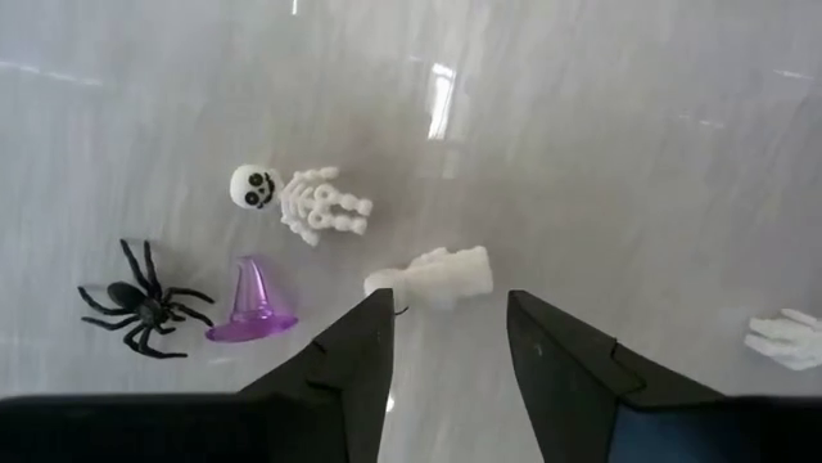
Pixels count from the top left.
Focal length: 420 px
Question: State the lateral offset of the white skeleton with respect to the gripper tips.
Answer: Left 1.5 inches

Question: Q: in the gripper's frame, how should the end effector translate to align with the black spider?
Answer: Left 3.3 inches, down 0.0 inches

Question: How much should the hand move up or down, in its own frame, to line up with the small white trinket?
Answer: Up 0.2 inches

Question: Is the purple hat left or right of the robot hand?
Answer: Left

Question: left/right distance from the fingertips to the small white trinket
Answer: Left 0.2 inches

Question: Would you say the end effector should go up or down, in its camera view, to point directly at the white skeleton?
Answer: Up

